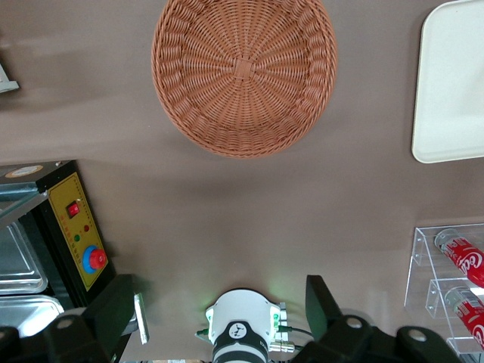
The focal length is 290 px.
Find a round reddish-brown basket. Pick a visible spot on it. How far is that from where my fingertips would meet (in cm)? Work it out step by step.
Where the fingertips would meet: pixel (222, 279), depth ≈ 16.3 cm
Round reddish-brown basket: pixel (244, 68), depth ≈ 50.1 cm
Ahead = object depth − fingertip depth = 50.1 − 16.3 = 33.8 cm
Right of the fingertips ≈ 1.3 cm
Down from the fingertips ≈ -25.3 cm
Straight-line distance = √(ahead² + right² + down²) = √(33.8² + 1.3² + (-25.3)²) = 42.2 cm
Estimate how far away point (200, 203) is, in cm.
62.9
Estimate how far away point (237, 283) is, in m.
0.714
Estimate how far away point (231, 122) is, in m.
0.541
